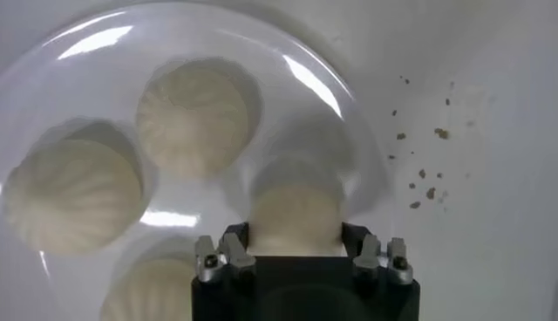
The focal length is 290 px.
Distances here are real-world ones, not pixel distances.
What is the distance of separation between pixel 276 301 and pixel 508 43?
0.31 meters

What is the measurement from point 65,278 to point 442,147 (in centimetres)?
33.2

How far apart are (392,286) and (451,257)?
6.35 inches

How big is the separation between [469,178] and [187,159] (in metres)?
0.25

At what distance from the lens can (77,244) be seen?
181 millimetres

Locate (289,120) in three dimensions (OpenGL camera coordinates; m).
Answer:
(0.006, 0.035, -0.236)

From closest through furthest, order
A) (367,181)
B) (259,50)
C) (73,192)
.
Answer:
(73,192) → (259,50) → (367,181)

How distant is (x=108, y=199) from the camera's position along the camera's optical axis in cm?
18.7

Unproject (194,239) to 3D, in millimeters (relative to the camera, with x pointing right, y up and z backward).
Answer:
(-70, -61, -232)

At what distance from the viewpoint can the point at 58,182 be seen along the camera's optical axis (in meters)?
0.17

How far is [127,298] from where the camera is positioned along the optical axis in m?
0.19

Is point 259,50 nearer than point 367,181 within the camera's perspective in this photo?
Yes

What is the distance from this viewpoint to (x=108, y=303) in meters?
0.19

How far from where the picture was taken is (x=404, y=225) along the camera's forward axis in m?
0.26

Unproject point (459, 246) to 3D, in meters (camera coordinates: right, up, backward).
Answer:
(0.166, -0.077, -0.269)

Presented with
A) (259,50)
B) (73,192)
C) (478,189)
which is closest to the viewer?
(73,192)

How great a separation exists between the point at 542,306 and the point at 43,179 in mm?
433

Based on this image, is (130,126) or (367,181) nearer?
(130,126)

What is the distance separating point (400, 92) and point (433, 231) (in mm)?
130

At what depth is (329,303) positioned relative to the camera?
0.425 feet

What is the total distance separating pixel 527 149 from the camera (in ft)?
0.90

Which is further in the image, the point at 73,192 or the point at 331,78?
the point at 331,78

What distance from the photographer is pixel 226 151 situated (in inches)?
8.48
